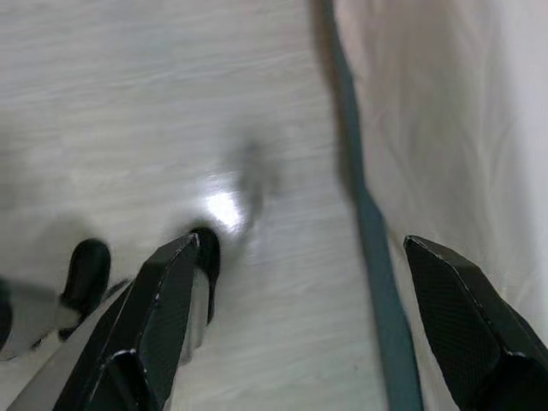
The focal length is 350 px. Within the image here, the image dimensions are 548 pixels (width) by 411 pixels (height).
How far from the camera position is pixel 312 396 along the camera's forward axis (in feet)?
2.317

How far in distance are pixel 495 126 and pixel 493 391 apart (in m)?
0.272

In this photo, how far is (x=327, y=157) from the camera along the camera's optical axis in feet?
2.257

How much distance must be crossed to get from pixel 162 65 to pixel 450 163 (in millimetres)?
545

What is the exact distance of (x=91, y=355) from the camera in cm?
6.3

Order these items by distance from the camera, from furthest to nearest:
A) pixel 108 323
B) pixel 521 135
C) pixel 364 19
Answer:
pixel 364 19 > pixel 521 135 > pixel 108 323

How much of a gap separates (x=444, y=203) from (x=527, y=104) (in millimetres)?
117

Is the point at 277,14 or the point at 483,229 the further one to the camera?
the point at 277,14

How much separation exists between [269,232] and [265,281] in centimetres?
9.7

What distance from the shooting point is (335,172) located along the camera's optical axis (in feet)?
2.264

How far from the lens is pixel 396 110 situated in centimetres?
38.5

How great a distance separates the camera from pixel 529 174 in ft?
0.894

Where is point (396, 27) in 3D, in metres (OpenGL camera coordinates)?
(0.124, 0.179, -0.355)

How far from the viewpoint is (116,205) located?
652 millimetres

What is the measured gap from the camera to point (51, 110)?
636mm

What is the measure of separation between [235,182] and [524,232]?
0.486m

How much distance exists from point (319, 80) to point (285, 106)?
87 mm

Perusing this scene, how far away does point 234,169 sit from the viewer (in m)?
0.672

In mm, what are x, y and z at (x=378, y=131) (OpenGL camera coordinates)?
(127, 87, -430)

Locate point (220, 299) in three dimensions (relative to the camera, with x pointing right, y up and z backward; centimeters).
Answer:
(-11.0, -19.4, -67.7)

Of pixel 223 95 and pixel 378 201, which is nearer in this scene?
pixel 378 201

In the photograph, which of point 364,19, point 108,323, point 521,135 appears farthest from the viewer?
point 364,19

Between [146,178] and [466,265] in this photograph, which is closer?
[466,265]
